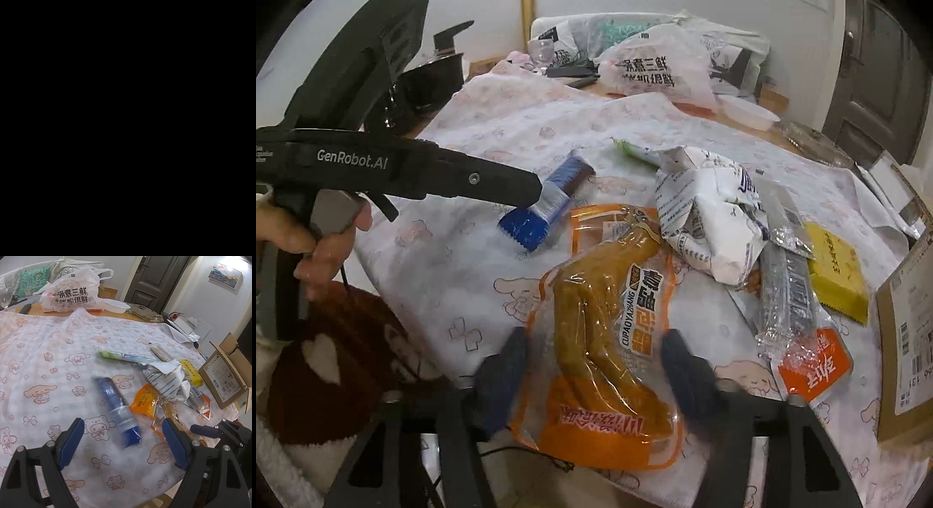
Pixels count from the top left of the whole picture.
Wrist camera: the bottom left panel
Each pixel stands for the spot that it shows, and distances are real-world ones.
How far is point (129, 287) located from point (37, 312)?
1.85 m

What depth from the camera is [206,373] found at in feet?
1.06

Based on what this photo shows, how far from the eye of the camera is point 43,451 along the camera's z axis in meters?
0.06

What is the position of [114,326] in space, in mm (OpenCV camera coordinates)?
(-37, -178, 348)

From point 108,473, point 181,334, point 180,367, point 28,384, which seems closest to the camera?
point 108,473

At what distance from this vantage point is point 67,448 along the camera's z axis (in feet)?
0.23

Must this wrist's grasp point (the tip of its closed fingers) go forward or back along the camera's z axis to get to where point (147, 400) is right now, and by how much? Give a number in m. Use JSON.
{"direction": "forward", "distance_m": 0.052}

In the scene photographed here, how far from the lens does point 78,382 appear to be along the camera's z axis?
0.567 ft

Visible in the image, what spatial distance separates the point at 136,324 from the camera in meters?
0.42

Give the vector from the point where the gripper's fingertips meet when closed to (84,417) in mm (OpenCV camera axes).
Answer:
(-50, 5, 11)

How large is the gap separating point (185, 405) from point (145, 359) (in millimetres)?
126

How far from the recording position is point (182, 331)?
0.48 metres

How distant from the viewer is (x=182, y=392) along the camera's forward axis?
0.19m

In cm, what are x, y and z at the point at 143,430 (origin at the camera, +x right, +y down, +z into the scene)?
(2.5, 6.9, 15.7)

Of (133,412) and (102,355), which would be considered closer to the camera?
(133,412)

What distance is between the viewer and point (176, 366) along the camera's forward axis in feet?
0.63

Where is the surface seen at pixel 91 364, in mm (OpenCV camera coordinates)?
(-62, -31, 206)

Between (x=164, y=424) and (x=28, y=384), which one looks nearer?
(x=164, y=424)

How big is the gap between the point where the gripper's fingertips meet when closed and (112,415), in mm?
23

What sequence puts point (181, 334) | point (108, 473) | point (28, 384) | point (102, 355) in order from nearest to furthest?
1. point (108, 473)
2. point (28, 384)
3. point (102, 355)
4. point (181, 334)

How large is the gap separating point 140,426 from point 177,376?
103 millimetres

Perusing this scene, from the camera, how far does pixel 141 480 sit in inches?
4.21

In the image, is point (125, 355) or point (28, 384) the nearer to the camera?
point (28, 384)

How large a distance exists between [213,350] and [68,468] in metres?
1.97

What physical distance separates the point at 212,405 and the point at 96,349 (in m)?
0.34

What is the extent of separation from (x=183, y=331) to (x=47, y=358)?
1.807ft

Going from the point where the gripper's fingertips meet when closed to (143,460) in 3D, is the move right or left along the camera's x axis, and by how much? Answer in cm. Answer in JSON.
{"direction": "right", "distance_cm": 2.7}
